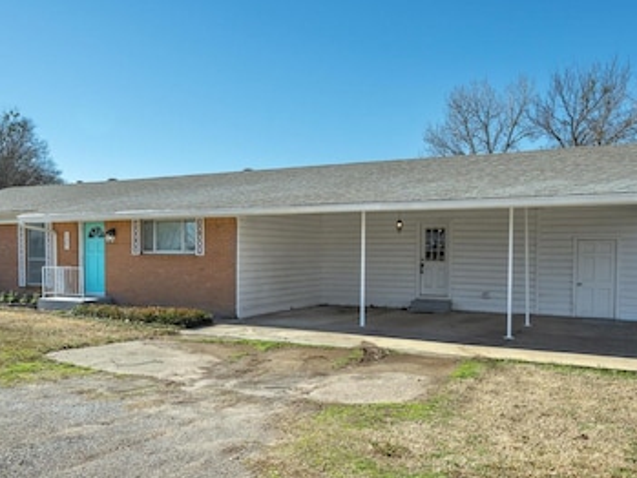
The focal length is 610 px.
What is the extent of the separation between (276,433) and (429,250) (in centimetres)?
1077

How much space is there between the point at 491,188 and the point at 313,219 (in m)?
6.04

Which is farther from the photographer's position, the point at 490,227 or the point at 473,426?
the point at 490,227

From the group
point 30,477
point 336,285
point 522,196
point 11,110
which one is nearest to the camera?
point 30,477

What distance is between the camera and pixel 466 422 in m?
5.79

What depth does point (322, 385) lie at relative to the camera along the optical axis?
24.3 ft

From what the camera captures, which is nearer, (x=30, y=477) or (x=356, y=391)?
(x=30, y=477)

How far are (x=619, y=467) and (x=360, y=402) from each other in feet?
8.54

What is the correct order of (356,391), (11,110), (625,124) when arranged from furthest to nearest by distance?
1. (11,110)
2. (625,124)
3. (356,391)

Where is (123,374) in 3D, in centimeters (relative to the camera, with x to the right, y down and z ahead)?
(-260, 181, 783)

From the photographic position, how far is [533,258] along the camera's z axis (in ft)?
47.5

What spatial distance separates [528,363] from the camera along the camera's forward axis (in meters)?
9.01

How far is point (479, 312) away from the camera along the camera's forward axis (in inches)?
583

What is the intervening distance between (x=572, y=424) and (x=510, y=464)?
154 centimetres

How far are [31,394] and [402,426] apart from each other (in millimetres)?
4129

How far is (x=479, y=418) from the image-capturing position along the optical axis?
5938 millimetres

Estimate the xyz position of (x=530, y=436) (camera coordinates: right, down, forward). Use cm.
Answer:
(180, 171, 537)

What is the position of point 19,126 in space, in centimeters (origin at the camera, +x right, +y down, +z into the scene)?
(-2052, -766, 4043)

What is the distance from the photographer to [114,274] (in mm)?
15361

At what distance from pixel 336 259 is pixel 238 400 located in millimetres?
10489

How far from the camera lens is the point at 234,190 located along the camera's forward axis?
1591cm

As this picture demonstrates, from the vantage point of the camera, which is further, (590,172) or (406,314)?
(406,314)

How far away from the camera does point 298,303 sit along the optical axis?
15930 millimetres
